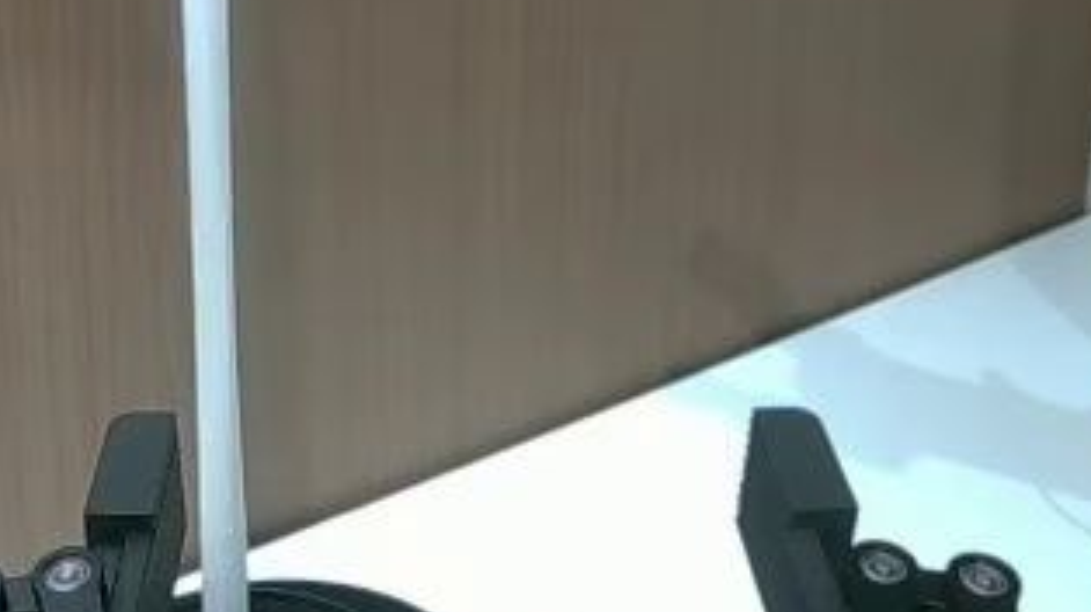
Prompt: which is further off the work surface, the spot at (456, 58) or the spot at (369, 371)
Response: spot at (456, 58)

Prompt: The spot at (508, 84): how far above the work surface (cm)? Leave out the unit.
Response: 14.1

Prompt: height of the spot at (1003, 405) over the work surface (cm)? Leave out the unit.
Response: 0.0

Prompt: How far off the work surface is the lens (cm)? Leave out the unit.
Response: 25.1

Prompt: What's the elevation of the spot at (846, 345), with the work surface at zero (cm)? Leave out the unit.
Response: 0.0

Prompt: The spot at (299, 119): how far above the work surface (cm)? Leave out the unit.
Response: 14.3

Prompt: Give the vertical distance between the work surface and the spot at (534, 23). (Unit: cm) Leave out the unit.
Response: 16.1

